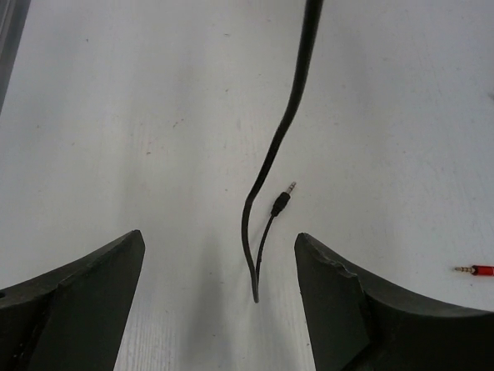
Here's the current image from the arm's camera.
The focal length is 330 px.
From the tips of the fingers, how far is it to the red plug lead, in centimeters? Answer in a sentence. The fingertips are 19.3 centimetres from the red plug lead.
